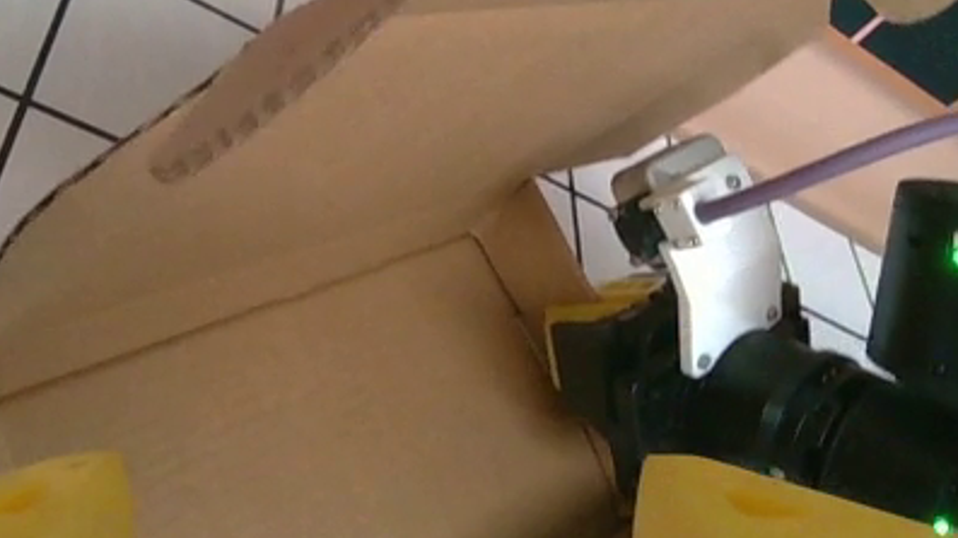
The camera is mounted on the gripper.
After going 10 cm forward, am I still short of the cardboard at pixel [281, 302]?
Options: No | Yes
Yes
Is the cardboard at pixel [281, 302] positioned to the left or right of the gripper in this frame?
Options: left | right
left
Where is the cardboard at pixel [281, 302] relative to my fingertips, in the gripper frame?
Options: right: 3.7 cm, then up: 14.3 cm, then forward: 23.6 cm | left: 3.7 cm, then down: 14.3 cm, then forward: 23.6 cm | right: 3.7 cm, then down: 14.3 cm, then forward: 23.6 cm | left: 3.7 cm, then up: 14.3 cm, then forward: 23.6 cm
left: 3.7 cm, then down: 14.3 cm, then forward: 23.6 cm
